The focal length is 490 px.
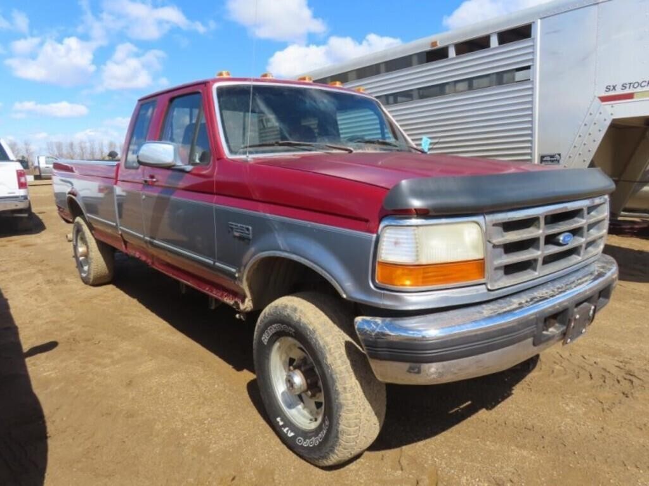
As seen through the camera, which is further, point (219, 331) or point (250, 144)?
point (219, 331)

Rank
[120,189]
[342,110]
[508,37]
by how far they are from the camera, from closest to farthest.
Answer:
[342,110] → [120,189] → [508,37]

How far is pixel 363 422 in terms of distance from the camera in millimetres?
2320

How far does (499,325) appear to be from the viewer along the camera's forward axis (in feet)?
6.87

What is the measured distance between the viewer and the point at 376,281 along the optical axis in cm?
209

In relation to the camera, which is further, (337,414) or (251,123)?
(251,123)

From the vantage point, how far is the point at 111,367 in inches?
147

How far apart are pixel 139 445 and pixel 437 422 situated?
66.9 inches

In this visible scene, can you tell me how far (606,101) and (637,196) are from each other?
2.10m

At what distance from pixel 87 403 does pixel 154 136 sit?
212 centimetres

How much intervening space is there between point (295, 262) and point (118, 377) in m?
1.74

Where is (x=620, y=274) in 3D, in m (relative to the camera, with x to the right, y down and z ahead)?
(3.57, 0.38, 5.97)

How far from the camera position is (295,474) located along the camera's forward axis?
249 cm

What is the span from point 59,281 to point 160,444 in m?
4.34

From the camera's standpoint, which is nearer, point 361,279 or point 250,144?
point 361,279

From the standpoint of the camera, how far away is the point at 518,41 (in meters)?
6.13

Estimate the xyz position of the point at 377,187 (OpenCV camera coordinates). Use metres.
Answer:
(0.23, -0.24, 2.13)

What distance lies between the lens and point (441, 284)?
82.1 inches

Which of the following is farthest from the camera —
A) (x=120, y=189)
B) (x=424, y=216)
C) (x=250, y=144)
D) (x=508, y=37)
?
(x=508, y=37)

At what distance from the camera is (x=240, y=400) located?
125 inches

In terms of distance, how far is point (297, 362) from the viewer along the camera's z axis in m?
2.66

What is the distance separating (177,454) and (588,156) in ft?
17.3

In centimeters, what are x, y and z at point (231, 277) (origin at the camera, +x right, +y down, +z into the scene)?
(-57, 21, 300)
